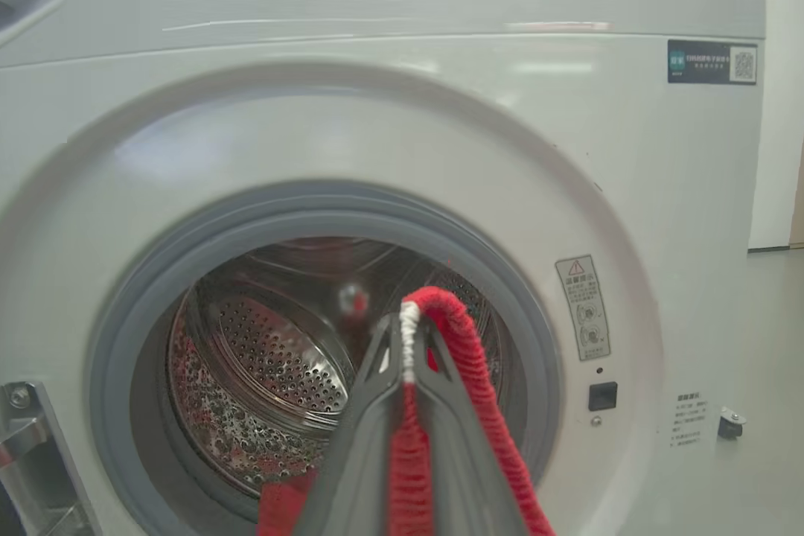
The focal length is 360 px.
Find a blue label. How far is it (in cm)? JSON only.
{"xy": [712, 61], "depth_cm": 20.4}
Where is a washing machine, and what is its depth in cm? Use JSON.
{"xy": [593, 150], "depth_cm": 21.0}
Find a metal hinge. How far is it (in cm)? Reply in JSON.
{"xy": [20, 438], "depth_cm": 21.5}
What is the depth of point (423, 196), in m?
0.216
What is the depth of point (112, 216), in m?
0.195
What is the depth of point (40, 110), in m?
0.170
